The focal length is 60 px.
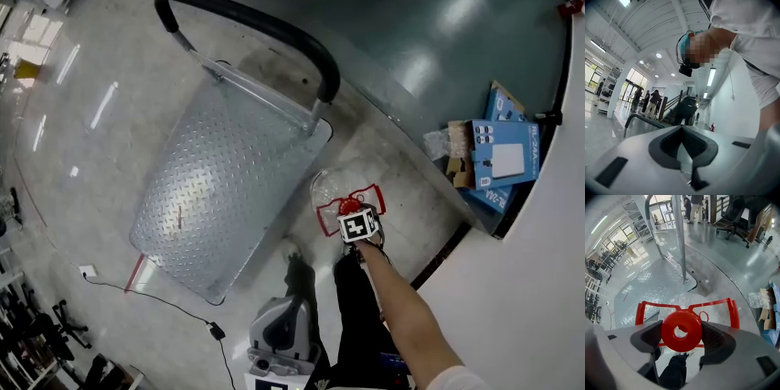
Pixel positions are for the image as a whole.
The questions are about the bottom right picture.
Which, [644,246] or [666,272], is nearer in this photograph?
[666,272]

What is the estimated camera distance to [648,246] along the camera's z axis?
1.459 metres

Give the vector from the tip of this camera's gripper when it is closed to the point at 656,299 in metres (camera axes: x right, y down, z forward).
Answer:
(-0.213, 0.006, 0.351)

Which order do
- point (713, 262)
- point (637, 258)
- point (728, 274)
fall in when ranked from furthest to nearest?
point (637, 258) > point (713, 262) > point (728, 274)

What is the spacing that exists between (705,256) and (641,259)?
1.499 m

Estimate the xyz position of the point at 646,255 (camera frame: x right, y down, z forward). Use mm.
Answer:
(-931, -953, 1202)

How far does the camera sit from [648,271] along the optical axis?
2.067ft

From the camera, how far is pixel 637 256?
133.7 cm

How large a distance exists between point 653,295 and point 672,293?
0.590 feet

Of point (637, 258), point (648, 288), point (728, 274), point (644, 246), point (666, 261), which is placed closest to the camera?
point (728, 274)

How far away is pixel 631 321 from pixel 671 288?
0.491m

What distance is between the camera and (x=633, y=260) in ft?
4.322

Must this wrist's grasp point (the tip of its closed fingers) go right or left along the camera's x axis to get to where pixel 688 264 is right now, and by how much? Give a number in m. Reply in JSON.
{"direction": "right", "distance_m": 0.098}

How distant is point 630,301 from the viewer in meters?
0.489

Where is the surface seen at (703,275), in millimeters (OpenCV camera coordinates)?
(233, -191, 617)

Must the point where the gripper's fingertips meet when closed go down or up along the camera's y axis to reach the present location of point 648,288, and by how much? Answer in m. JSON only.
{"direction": "up", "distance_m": 0.100}

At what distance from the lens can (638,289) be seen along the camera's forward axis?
53.3 centimetres

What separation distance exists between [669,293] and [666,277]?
17.5 centimetres

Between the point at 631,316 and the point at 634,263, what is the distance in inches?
58.06

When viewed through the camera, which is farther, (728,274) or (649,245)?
(649,245)

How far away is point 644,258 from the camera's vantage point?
1.160 metres

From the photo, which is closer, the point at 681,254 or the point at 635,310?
the point at 681,254

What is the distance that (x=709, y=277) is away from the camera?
544mm

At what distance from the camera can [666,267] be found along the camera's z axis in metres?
0.598

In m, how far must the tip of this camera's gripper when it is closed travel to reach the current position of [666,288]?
0.415

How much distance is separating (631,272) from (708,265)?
1.580 m

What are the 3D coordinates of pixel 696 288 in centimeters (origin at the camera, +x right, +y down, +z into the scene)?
(15.3, -4.4, 62.6)
